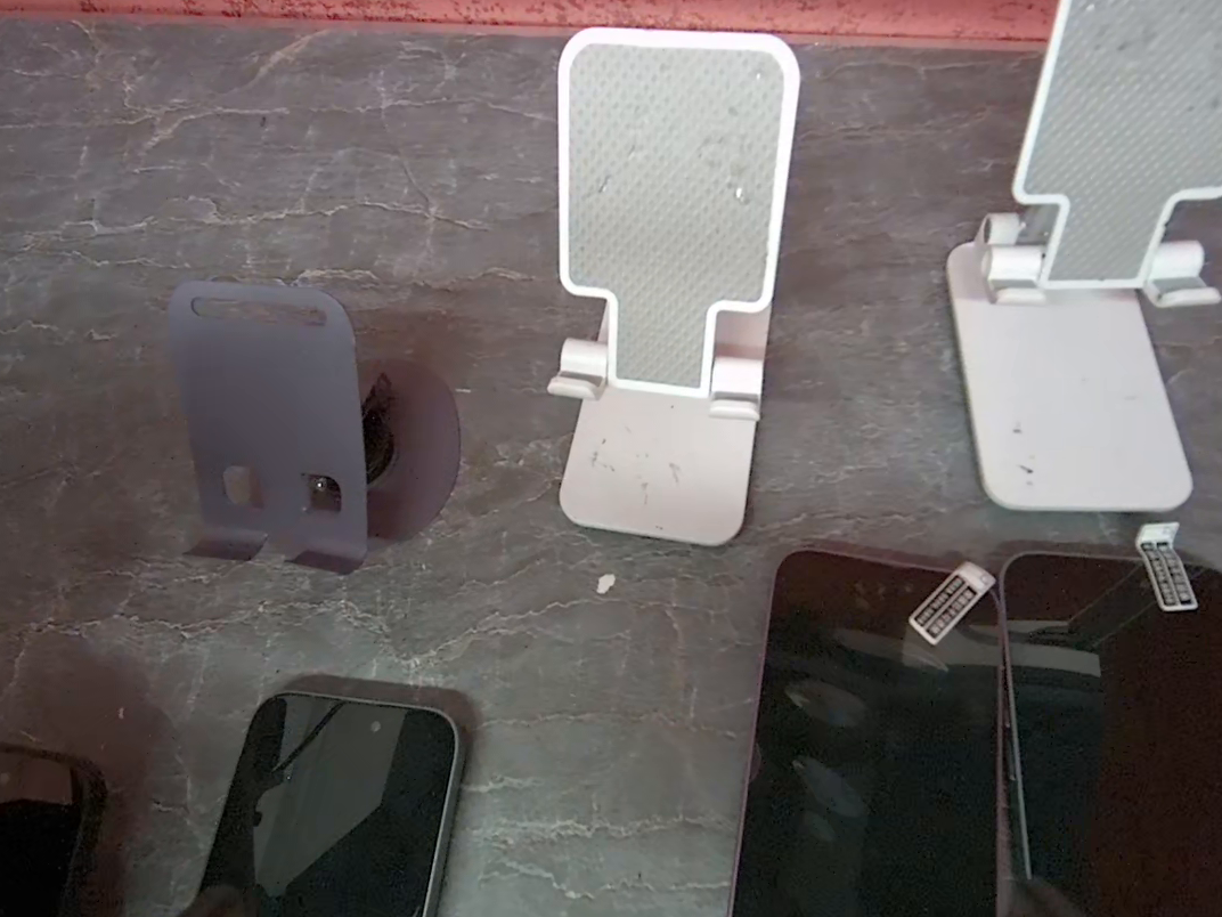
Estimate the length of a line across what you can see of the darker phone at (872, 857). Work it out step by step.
Real span ≈ 7.1 cm
Opposite edges: (740, 841), (1000, 874)
Apparent span = √((1000 − 740)² + (874 − 841)²) = 262 px
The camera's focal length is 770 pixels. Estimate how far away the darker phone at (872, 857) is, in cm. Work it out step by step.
Distance from the camera = focal length × real span / apparent span = 770 × 7.1 / 262 = 20.9 cm
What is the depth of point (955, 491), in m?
0.272
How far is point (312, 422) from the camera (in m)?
0.240
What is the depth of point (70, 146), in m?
0.402
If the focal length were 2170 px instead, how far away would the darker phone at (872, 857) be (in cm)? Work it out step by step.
Distance from the camera = focal length × real span / apparent span = 2170 × 7.1 / 262 = 58.8 cm
